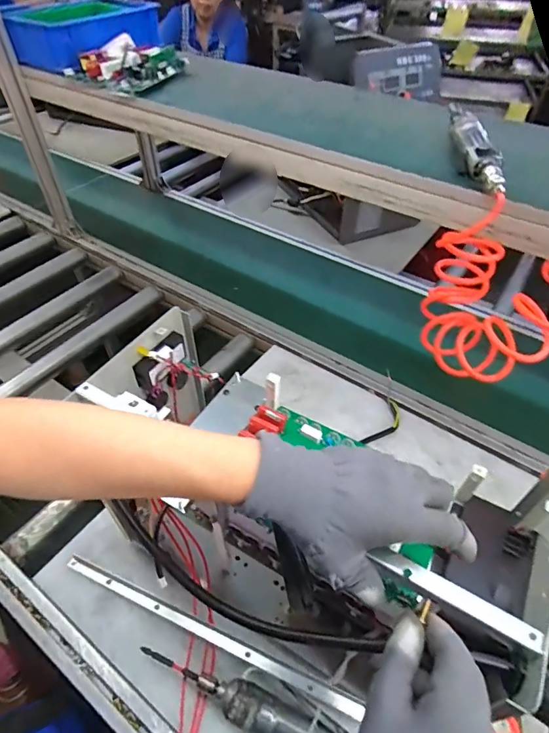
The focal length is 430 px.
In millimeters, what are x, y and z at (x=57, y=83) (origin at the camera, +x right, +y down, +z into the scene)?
(-430, -560, 856)

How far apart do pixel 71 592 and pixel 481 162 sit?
0.81 m

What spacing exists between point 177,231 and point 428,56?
0.81m

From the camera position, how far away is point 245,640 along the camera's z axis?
0.54 metres

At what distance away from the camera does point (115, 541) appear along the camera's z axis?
0.64 metres

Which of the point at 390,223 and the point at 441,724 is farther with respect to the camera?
the point at 390,223

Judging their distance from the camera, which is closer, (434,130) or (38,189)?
(434,130)

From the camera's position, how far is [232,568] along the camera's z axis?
1.971 feet

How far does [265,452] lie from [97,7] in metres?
1.14

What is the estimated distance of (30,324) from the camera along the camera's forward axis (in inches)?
39.48

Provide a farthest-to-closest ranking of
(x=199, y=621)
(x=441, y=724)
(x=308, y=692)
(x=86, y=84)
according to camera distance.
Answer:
(x=86, y=84), (x=199, y=621), (x=308, y=692), (x=441, y=724)

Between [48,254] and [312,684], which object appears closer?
[312,684]

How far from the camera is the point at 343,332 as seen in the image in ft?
3.40

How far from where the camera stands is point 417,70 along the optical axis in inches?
40.02

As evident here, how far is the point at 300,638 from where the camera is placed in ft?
1.25

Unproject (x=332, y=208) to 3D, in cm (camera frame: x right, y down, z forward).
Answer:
(17.4, -47.4, 129.9)

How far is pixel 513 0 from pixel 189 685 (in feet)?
9.69

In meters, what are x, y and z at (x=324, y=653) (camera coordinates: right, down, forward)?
(0.060, 0.342, 0.516)

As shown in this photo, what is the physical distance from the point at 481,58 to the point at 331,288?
1.87 metres

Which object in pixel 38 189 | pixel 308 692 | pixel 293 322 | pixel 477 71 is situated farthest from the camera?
pixel 477 71

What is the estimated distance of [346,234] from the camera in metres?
1.20

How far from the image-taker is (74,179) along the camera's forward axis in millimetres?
1390

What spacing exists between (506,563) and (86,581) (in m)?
0.54
